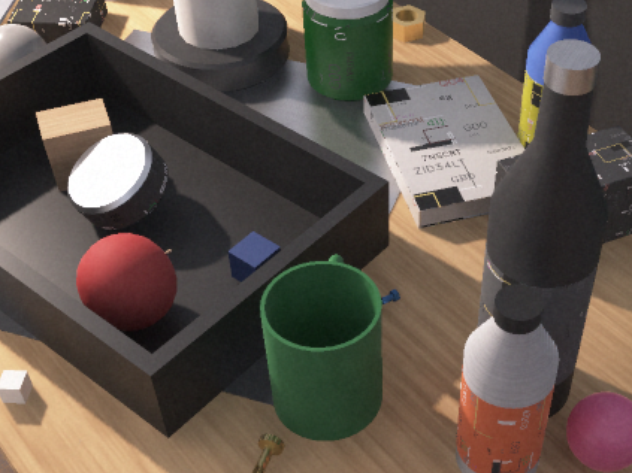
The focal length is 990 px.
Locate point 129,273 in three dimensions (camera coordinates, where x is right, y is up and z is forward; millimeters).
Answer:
(-140, -28, 758)

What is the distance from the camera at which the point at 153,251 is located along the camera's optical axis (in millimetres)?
777

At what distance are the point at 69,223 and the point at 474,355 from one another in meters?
0.438

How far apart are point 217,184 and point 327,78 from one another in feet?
0.546

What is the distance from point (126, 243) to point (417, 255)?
0.818 feet

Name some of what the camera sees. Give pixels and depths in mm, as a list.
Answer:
- ball (607, 431): 657 mm
- book (442, 146): 928 mm

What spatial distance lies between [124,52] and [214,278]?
0.851ft

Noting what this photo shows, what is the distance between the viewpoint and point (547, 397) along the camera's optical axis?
2.051 ft

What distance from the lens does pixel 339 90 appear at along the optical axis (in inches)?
39.64

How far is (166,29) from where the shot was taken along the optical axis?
3.503ft

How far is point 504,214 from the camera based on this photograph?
0.610 meters

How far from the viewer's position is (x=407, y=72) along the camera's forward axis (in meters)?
1.056

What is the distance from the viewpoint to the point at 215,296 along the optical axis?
0.832 metres

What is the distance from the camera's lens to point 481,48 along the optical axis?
130.6 centimetres

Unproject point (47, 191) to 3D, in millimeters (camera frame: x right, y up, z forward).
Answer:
(-246, 41, 938)
